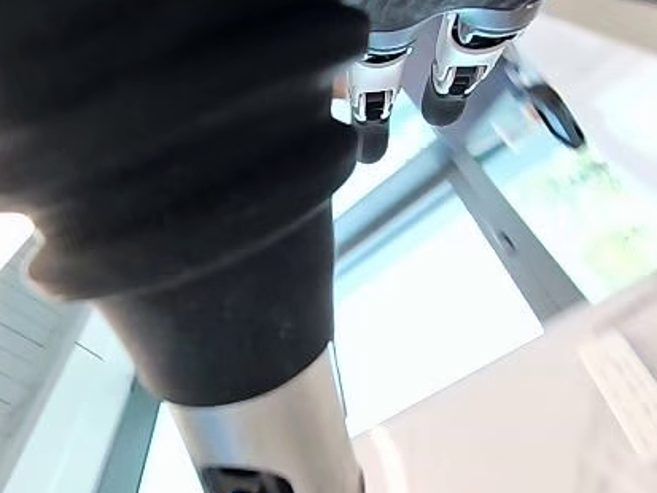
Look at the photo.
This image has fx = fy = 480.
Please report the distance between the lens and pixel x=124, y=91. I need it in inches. Estimated at 2.3in.
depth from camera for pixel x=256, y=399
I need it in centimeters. About 9.0cm.
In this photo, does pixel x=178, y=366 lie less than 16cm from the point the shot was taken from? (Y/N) Y
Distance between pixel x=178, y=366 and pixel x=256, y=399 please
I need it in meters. Looks like 0.016m.
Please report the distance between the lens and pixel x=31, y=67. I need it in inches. Maybe 2.1in.
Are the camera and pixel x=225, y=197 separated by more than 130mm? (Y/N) N
